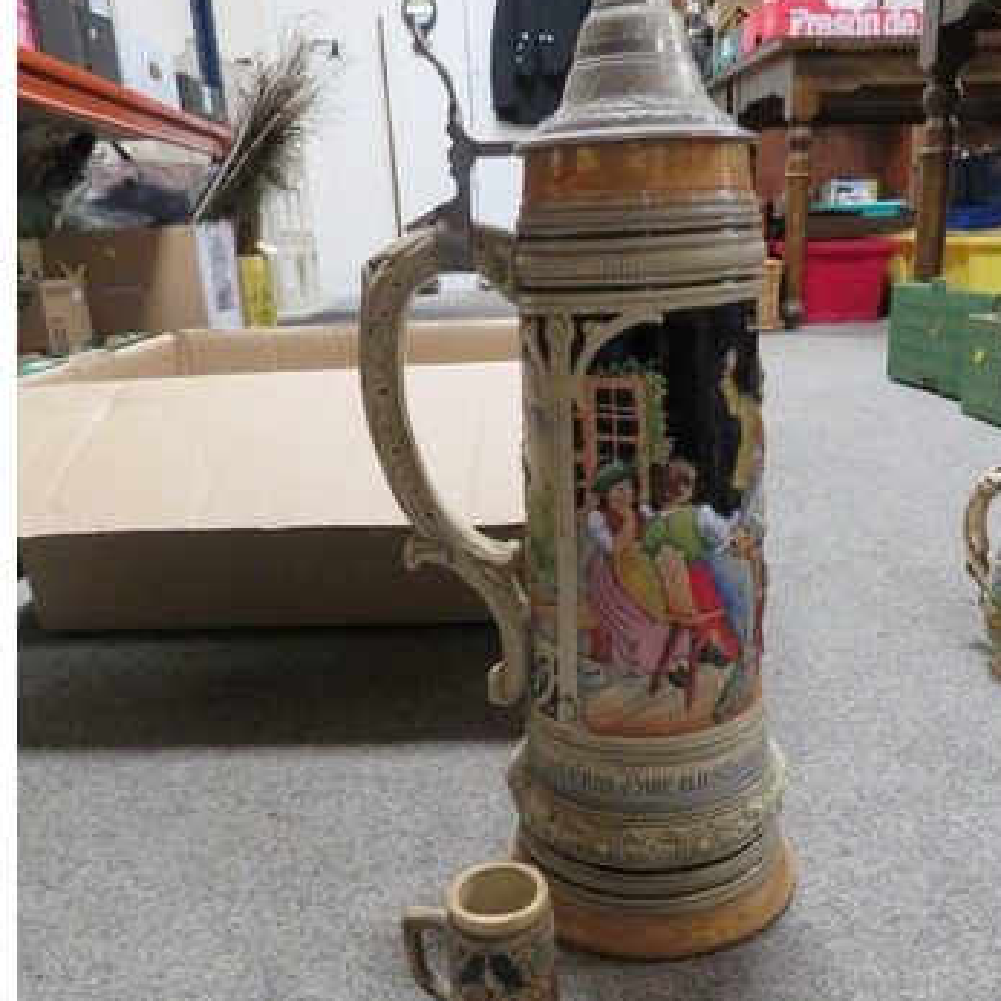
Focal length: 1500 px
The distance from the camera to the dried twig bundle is 3.2 meters.
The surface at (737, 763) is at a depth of 1.4 meters.
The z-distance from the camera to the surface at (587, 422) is 1.3 meters.
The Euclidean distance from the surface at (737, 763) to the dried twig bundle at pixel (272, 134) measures 2.4 meters.
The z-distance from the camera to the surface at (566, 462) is 1.3 meters.
